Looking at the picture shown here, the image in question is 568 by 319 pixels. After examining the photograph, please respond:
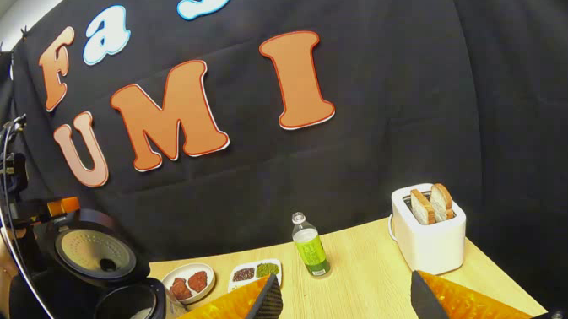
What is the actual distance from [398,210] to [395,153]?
30.4cm

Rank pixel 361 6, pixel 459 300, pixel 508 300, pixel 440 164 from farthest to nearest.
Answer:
pixel 440 164 > pixel 361 6 > pixel 508 300 > pixel 459 300

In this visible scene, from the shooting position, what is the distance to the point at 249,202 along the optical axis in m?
0.87

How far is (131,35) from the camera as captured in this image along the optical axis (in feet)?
2.30

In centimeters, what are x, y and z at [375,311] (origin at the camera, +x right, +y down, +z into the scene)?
(16.8, 35.8, 44.8)

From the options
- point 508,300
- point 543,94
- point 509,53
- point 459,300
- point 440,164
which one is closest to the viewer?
point 459,300

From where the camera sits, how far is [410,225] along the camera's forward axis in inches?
18.58

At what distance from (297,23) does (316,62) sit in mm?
147

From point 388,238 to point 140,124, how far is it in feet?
2.84

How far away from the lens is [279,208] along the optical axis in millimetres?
874

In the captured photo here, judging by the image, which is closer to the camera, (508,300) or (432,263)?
(508,300)

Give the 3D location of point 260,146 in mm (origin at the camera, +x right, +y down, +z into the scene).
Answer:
(-72, -44, 810)

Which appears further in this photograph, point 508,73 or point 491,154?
point 491,154

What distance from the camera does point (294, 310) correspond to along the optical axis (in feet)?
1.75

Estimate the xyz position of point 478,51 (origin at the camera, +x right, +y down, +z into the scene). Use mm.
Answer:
(575, -388, 600)

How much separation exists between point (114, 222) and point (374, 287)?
1.00m

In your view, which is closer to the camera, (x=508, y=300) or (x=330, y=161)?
(x=508, y=300)

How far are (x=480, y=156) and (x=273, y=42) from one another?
0.81 m

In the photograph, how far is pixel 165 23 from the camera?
69.1cm

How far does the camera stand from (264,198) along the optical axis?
86.5 cm

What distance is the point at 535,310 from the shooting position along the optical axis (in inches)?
9.47

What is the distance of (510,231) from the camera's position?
2.148 feet

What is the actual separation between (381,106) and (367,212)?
1.320 ft
